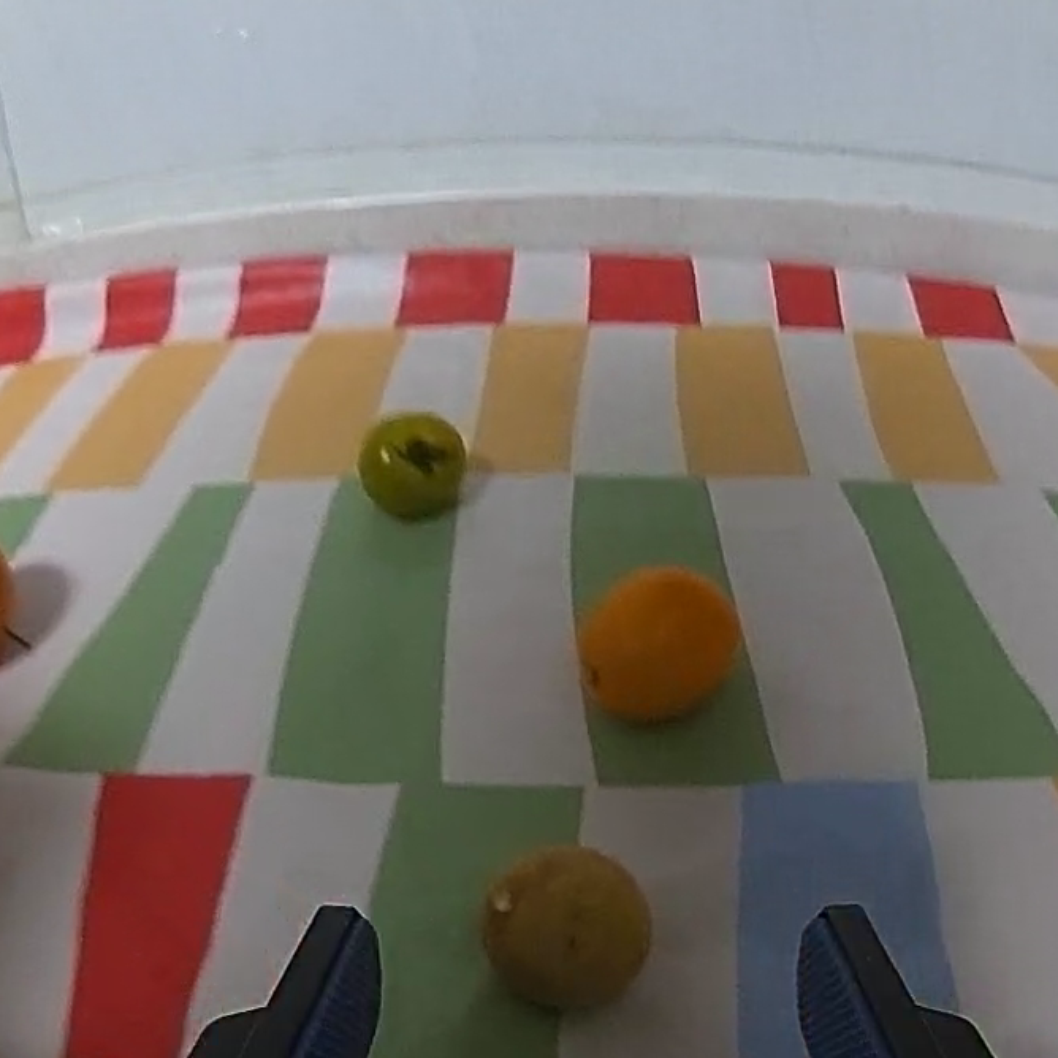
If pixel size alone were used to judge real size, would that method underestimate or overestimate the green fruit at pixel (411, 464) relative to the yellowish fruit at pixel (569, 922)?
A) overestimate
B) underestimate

B

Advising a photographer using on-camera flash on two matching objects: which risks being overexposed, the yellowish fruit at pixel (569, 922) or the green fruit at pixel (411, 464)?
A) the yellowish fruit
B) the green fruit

A

